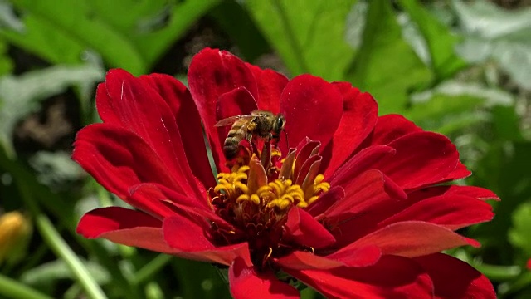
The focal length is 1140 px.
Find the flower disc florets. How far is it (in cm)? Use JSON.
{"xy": [266, 197], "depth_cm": 22.6}
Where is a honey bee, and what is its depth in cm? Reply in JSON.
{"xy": [250, 129], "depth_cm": 22.3}
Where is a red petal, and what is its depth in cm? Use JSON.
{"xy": [411, 239], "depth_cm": 18.9}
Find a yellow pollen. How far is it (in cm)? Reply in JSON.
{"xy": [269, 191], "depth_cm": 22.7}
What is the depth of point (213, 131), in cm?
23.4
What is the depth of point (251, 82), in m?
0.23
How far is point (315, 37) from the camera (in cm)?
30.6
